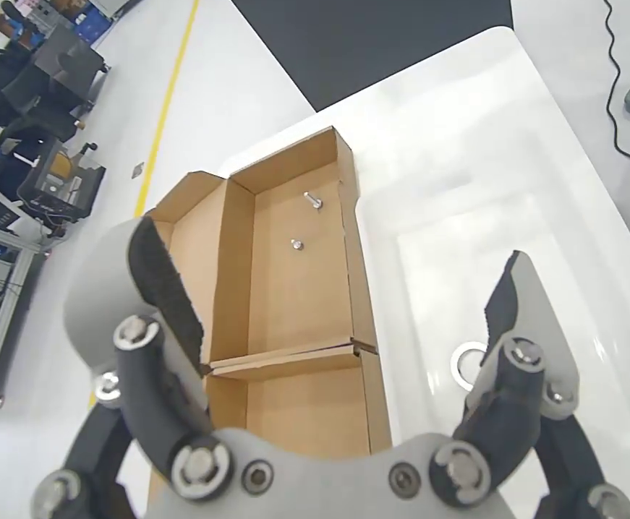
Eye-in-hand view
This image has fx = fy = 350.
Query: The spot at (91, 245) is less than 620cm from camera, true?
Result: Yes.
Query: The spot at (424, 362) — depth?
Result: 39cm.
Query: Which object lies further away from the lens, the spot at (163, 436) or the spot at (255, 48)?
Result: The spot at (255, 48).
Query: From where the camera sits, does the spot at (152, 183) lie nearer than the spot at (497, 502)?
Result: No.
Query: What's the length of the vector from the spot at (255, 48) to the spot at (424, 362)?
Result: 262cm.
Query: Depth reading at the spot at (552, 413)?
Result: 7cm.
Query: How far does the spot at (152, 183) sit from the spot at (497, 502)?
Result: 267cm.
